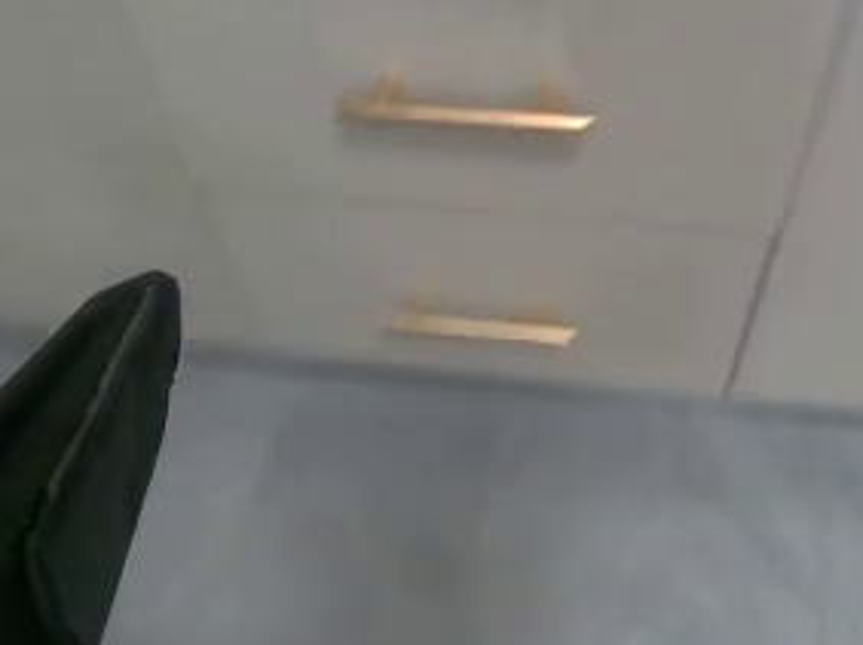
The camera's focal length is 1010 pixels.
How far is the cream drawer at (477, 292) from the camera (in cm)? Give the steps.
Real size ≈ 39.8 cm
Edge pixels: (237, 271), (740, 316)
Apparent size = √((740 - 237)² + (316 - 271)²) = 505 px
Depth = focal length · real size / apparent size = 1010 · 39.8 / 505 = 79.6 cm
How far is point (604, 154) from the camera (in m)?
0.643
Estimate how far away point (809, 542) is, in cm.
85.2
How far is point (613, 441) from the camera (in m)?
0.906
